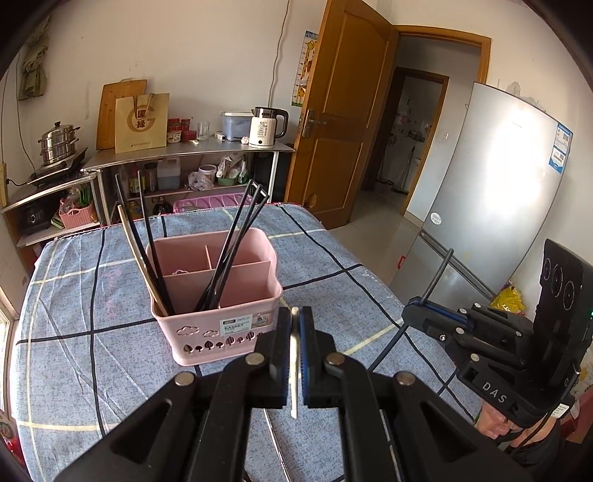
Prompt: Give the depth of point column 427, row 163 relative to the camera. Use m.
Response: Point column 427, row 163 sits about 2.269 m away.

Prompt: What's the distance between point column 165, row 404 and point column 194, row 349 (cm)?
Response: Looks like 22.4 cm.

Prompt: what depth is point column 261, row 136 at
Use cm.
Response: About 111.6 cm from the camera.

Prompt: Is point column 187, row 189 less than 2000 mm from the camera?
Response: yes

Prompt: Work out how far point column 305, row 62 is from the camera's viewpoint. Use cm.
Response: It's about 127.8 cm away.

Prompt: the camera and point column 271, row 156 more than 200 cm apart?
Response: no

